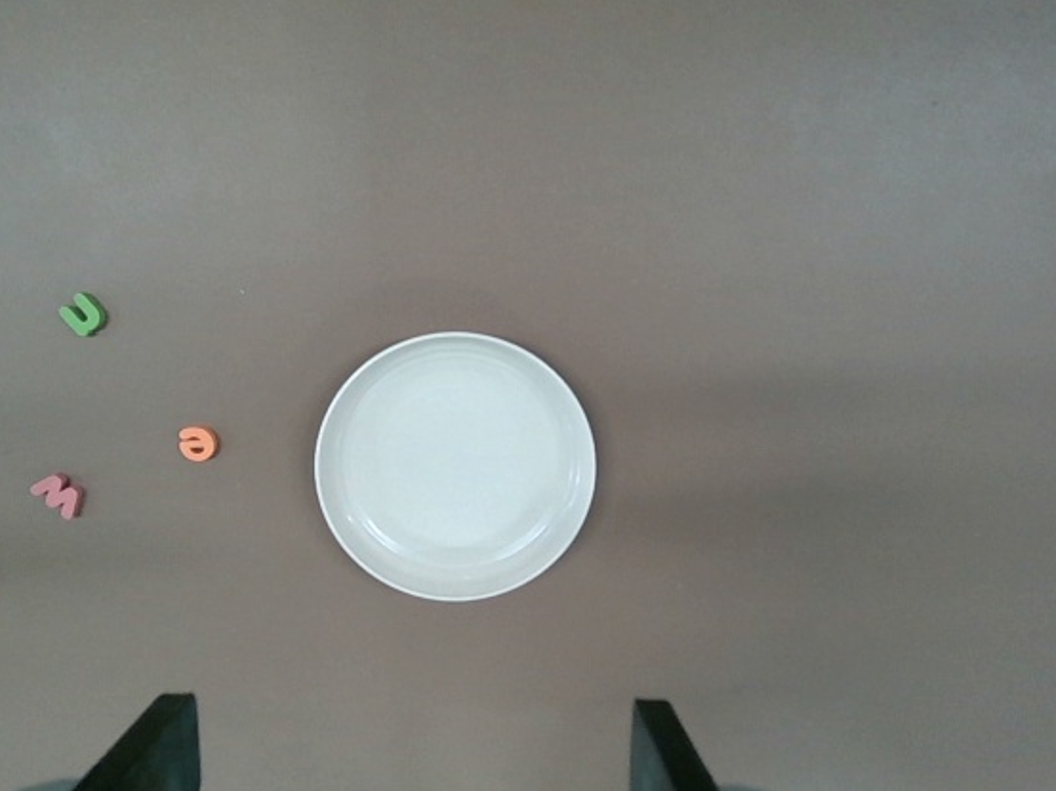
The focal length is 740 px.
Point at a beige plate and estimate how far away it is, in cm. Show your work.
Position in the image: (458, 464)
Edges: (313, 466), (597, 466)
Size in pixels = 597 - 313 = 284 px
Actual size ≈ 20.0 cm
Depth = focal length * actual size / size in pixels = 740 * 20.0 / 284 = 52.1 cm
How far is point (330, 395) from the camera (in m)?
0.533
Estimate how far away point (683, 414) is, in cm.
53.6
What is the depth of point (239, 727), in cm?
60.8
